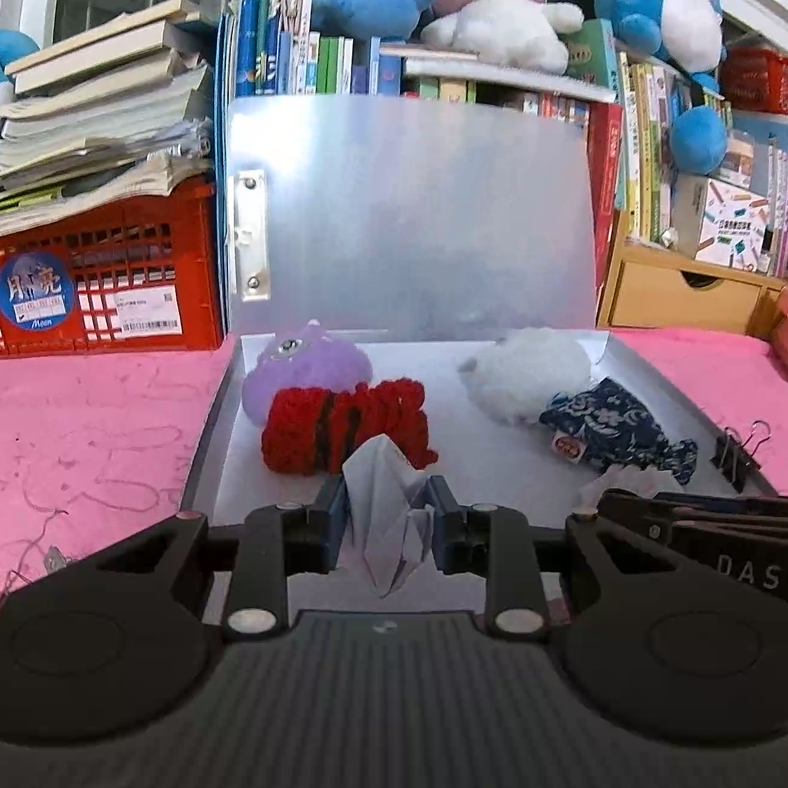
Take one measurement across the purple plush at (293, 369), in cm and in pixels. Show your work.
True size ~ 7.6 cm
Edges: (241, 390), (356, 344)
Size in the image = sqrt((356 - 241)**2 + (390 - 344)**2) = 124 px
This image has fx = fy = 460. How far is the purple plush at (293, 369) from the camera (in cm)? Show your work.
Distance from the camera = focal length * true size / size in the image = 460 * 7.6 / 124 = 28.2 cm
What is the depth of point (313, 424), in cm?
21.9
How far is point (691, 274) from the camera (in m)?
0.419
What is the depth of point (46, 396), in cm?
29.1
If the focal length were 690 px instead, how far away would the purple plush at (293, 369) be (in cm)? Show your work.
Distance from the camera = focal length * true size / size in the image = 690 * 7.6 / 124 = 42.3 cm
